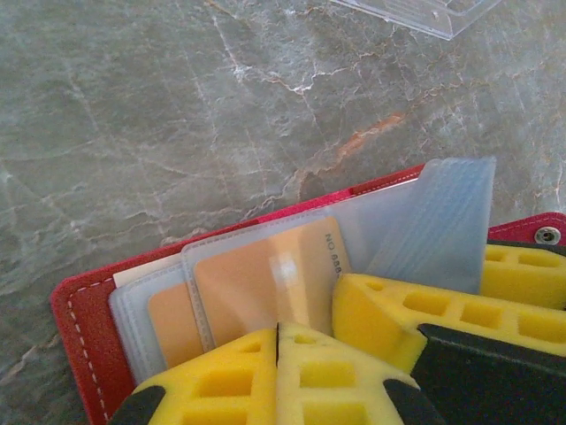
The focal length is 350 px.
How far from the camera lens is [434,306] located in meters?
0.090

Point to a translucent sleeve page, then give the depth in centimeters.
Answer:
(442, 220), 10.2 centimeters

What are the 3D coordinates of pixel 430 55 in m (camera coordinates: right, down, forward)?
(0.085, -0.088, 0.193)

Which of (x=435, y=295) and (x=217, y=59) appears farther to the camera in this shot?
(x=217, y=59)

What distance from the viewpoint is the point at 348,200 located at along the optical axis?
12.2 centimetres

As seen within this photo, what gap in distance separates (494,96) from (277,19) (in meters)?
0.181

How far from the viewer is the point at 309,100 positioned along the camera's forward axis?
0.134m

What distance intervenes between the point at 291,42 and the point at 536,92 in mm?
258

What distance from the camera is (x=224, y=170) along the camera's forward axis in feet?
0.357

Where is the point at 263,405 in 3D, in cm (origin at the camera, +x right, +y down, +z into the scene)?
(-0.2, 3.1, 5.6)

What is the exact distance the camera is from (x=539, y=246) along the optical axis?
11.6 centimetres

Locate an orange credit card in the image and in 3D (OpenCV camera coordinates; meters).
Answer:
(256, 283), at (-0.006, 0.020, 0.099)

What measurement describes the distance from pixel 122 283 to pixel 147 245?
0.039ft

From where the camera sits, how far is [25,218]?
7.8 cm

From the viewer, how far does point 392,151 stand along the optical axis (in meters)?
0.160

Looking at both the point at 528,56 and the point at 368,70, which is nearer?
the point at 368,70

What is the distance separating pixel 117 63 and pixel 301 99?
6.5cm

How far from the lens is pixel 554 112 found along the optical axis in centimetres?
30.4

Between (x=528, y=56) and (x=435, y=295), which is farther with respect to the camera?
(x=528, y=56)
